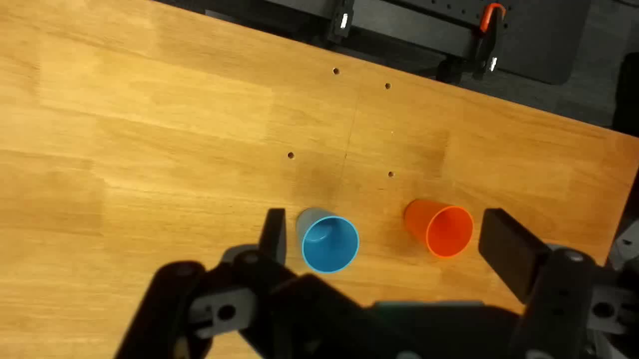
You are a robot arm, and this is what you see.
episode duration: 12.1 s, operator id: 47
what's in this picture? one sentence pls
A wrist camera view of a wooden tabletop with a couple of colourful plastic cups between black gripper fingers, and dark equipment beyond the table edge.
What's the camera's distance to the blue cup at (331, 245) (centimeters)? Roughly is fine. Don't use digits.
Fifty-six centimetres.
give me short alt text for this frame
Black robot gripper above cups on a light wood table.
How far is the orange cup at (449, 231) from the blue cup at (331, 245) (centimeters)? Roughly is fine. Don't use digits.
Twenty centimetres.
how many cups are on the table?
two cups
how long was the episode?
12.1 s
